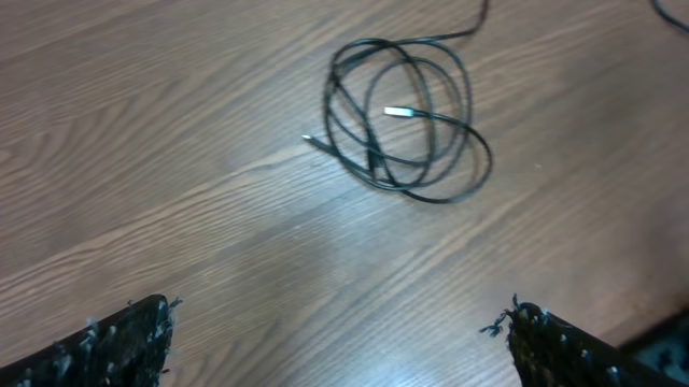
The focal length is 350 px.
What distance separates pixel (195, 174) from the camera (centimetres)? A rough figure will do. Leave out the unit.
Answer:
37
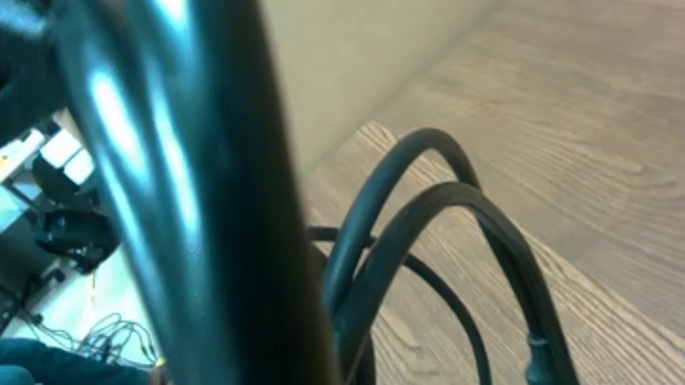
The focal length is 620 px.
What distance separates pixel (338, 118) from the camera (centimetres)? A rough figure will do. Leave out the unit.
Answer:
103
